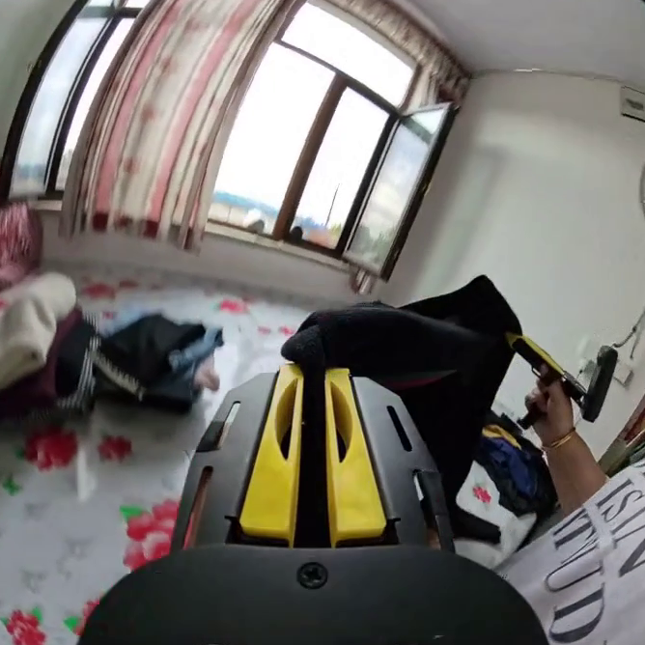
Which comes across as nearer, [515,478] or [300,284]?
[515,478]

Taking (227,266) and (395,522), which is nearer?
(395,522)

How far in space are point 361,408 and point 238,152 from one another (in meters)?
1.878

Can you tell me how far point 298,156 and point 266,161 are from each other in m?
0.229

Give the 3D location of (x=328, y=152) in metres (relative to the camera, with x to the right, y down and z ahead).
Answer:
(0.045, -1.220, 1.755)

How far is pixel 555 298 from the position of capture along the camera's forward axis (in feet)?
3.628

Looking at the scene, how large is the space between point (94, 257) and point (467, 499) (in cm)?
196.7

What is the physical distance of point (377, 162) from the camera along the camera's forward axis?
1.870 m

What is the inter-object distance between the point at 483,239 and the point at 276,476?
1.834m

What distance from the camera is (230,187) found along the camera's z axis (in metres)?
1.579

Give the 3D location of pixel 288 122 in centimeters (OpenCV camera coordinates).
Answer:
(-21.8, -133.7, 154.6)

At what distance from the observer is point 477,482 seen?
2.127 ft

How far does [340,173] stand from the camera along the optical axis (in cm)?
185.8

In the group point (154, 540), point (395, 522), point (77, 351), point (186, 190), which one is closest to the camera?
point (395, 522)

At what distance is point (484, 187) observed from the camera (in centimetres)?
146.3

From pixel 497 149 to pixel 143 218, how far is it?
211.0cm

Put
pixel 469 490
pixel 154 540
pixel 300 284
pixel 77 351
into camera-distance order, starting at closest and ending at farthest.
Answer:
pixel 154 540 → pixel 77 351 → pixel 469 490 → pixel 300 284

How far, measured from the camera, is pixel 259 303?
155.4 centimetres

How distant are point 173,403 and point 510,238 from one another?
5.834 ft

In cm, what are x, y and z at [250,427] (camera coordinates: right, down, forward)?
(-2.3, 3.3, 8.1)

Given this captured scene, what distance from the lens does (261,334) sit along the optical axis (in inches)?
45.41

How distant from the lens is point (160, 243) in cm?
133.3

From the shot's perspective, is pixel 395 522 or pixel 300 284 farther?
pixel 300 284
